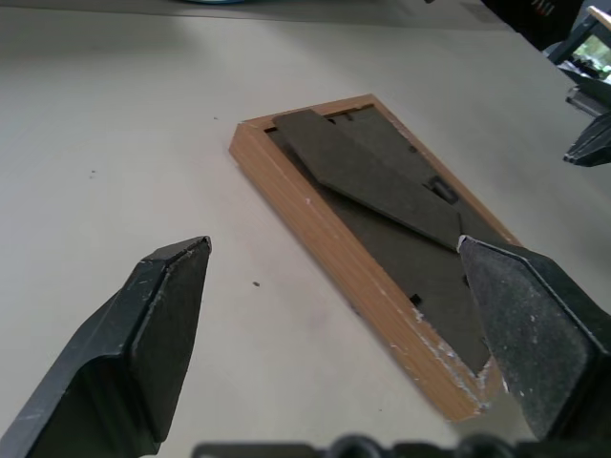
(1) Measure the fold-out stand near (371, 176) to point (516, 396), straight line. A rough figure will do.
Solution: I'd say 15 centimetres.
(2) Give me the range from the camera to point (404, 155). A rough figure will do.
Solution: The camera is 26 centimetres from point (404, 155).
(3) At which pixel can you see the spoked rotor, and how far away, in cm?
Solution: I can't see the spoked rotor here.
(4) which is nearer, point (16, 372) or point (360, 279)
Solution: Point (16, 372), it seems.
